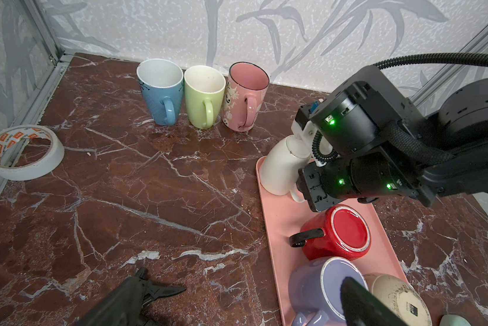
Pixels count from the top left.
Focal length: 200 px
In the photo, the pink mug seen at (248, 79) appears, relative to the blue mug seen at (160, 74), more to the right.
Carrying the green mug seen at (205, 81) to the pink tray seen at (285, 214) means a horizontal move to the right in the frame.
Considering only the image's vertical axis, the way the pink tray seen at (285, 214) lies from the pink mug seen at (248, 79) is down.
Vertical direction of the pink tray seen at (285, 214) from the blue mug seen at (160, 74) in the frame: down
